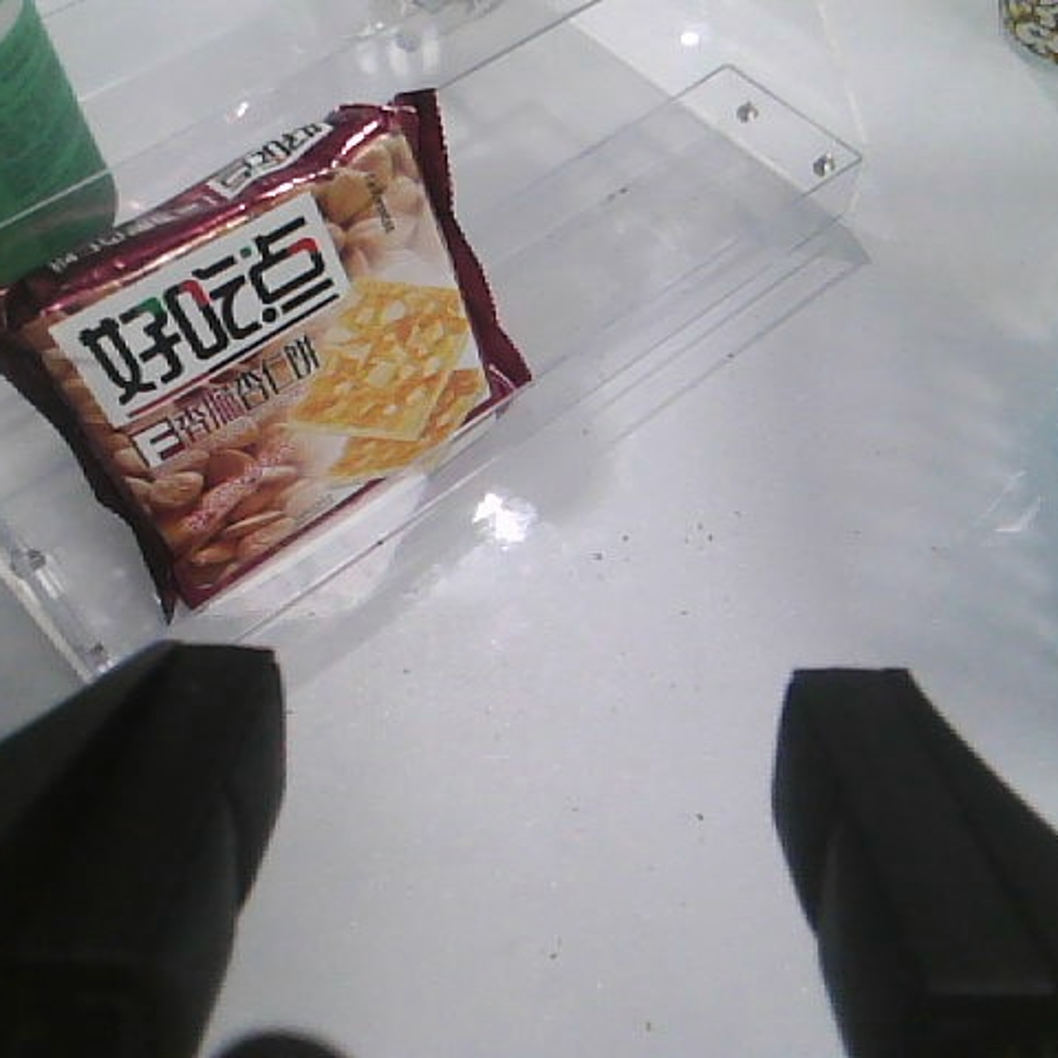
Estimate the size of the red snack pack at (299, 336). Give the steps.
Physical size: about 13.5 cm
Opposite edges: (79, 457), (466, 246)
Size in pixels = sqrt((466 - 79)^2 + (457 - 246)^2) = 441 px
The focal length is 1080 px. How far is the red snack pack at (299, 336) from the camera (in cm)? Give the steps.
Distance from the camera = focal length * physical size / size in pixels = 1080 * 13.5 / 441 = 33.1 cm
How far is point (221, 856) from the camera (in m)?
0.089
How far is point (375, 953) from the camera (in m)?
0.316
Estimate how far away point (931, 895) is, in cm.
7.8
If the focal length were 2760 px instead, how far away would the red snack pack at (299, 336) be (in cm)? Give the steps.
Distance from the camera = focal length * physical size / size in pixels = 2760 * 13.5 / 441 = 84.5 cm
